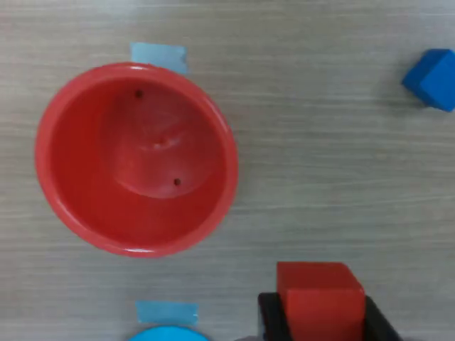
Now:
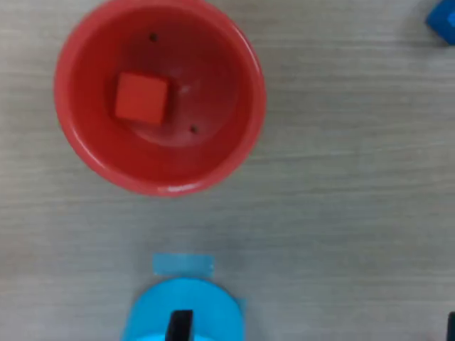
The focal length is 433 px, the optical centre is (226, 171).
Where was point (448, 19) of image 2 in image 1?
[421, 84]
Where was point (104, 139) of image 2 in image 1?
[85, 197]
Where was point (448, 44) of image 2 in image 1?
[425, 105]
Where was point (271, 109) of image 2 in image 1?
[252, 162]
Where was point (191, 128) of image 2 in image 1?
[174, 181]
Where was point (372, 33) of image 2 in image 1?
[348, 93]
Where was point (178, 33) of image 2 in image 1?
[162, 93]
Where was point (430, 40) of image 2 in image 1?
[406, 100]
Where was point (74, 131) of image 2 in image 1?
[54, 193]
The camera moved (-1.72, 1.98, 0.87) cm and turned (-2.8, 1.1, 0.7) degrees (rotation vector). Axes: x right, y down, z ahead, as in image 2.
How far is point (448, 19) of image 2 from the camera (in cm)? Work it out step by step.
Match in image 1: (421, 84)
Lens distortion: small
Corrected for the turn = (421, 84) rotated by (2.8, -1.1, -0.7) degrees = (412, 60)
Parallax in y = 60 - 19 = 41 px
Pixels from centre = 60 - 171 = -111 px
Depth = (focal length × move down - pixels from centre × move ahead) / parallax = (433 × 1.98 - (-111) × 0.87) / 41 = (857.34 - (-96.57)) / 41 = 953.91 / 41 = 23.3 cm
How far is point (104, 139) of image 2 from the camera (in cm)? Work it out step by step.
Match in image 1: (85, 197)
Lens distortion: small
Corrected for the turn = (85, 197) rotated by (2.8, -1.1, -0.7) degrees = (76, 178)
Parallax in y = 178 - 139 = 39 px
Pixels from centre = 178 - 171 = 7 px
Depth = (focal length × move down - pixels from centre × move ahead) / parallax = (433 × 1.98 - 7 × 0.87) / 39 = (857.34 - 6.09) / 39 = 851.25 / 39 = 21.8 cm
